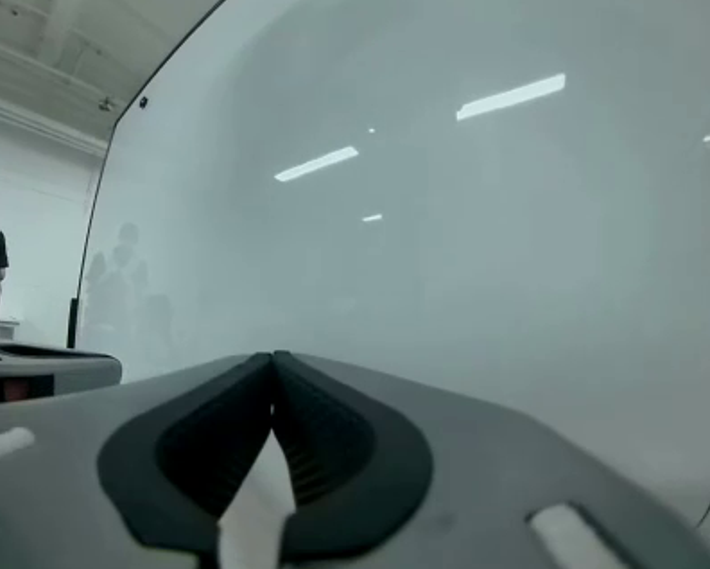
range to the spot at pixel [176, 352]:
10 in.
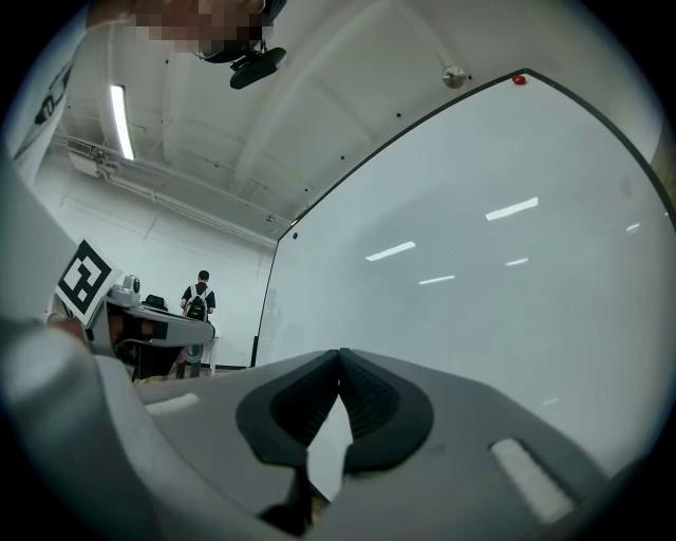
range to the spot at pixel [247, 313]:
115 in.
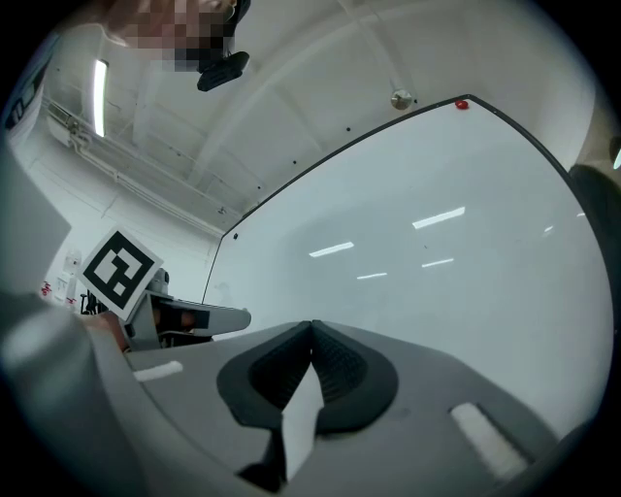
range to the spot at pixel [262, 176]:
105 in.
